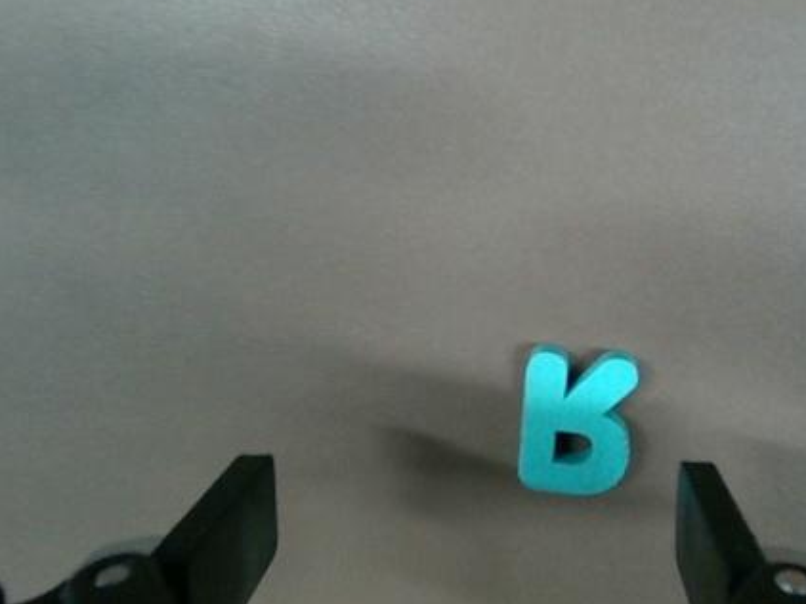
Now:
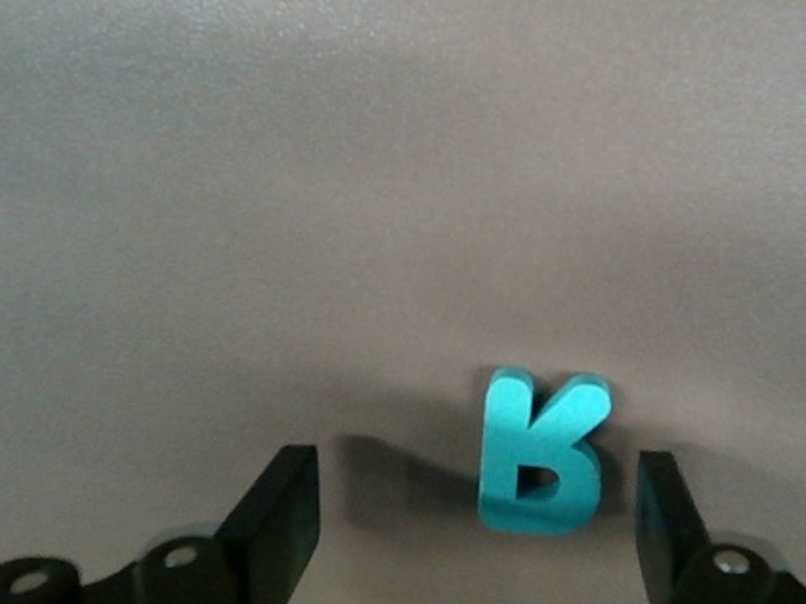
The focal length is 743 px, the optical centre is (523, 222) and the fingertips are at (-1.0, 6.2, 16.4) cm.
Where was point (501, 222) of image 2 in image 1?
[539, 215]
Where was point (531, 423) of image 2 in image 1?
[567, 394]
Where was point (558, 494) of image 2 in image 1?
[591, 458]
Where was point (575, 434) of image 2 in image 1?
[606, 404]
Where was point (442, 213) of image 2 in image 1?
[486, 206]
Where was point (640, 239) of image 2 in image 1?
[665, 230]
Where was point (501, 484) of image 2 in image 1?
[539, 449]
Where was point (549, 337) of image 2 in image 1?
[582, 317]
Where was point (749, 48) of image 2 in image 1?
[762, 59]
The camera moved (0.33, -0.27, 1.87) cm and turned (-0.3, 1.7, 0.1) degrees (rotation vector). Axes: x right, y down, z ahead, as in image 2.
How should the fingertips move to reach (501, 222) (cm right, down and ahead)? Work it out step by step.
In image 1: (539, 215)
Lens distortion: small
Corrected for the turn = (539, 215) rotated by (0.3, -1.7, -0.1) degrees = (517, 211)
Disparity in x = 517 - 501 = 16 px
Pixels from centre = 517 - 523 = -6 px
Depth = (focal length * move right - pixels from centre * move ahead) / disparity = (743 * 0.33 - (-6) * 1.87) / 16 = (245.19 - (-11.22)) / 16 = 256.41 / 16 = 16.0 cm
Right of the camera = (x - centre x) * depth / focal length = (501 - 523) * 16.0 / 743 = -0.5 cm
Down from the camera = (y - centre y) * depth / focal length = (222 - 222) * 16.0 / 743 = 0.0 cm
From the fingertips = (right, down, depth) - fingertips = (-0.5, 0.0, 16.0) - (-1.0, 6.2, 16.4) = (0.5, -6.2, -0.4) cm
Is that point where the fingertips would close? no
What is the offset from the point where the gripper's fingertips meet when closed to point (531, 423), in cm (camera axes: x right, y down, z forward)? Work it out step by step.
In image 1: (567, 394)
Lens distortion: small
Corrected for the turn = (567, 394) rotated by (0.3, -1.7, -0.1) degrees = (545, 390)
Disparity in y = 390 - 423 = -33 px
Pixels from centre = 390 - 222 = 168 px
Depth = (focal length * move down - pixels from centre * move ahead) / disparity = (743 * (-0.27) - 168 * 1.87) / (-33) = (-200.61 - 314.16) / (-33) = -514.77 / (-33) = 15.6 cm
Right of the camera = (x - centre x) * depth / focal length = (531 - 523) * 15.6 / 743 = 0.2 cm
Down from the camera = (y - centre y) * depth / focal length = (423 - 222) * 15.6 / 743 = 4.2 cm
From the fingertips = (right, down, depth) - fingertips = (0.2, 4.2, 15.6) - (-1.0, 6.2, 16.4) = (1.2, -2.0, -0.8) cm
Is that point where the fingertips would close? no
